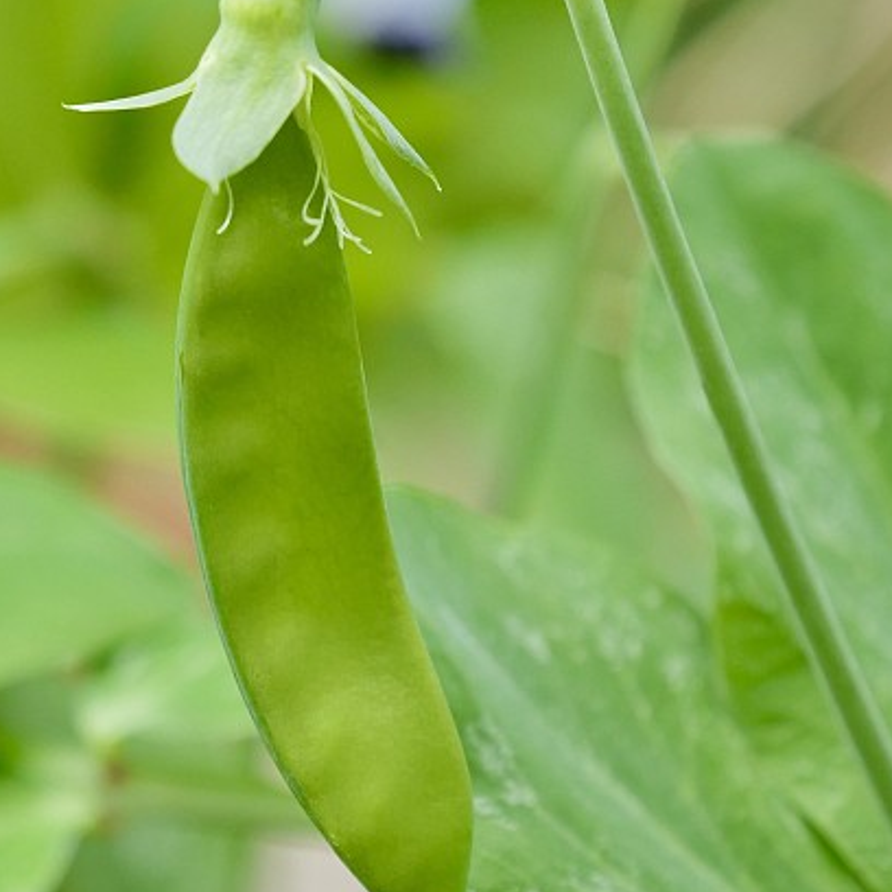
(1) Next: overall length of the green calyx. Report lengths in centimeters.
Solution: 2.0 cm
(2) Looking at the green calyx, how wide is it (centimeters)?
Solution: 1.2 cm
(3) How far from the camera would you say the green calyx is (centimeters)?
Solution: 20.9 cm
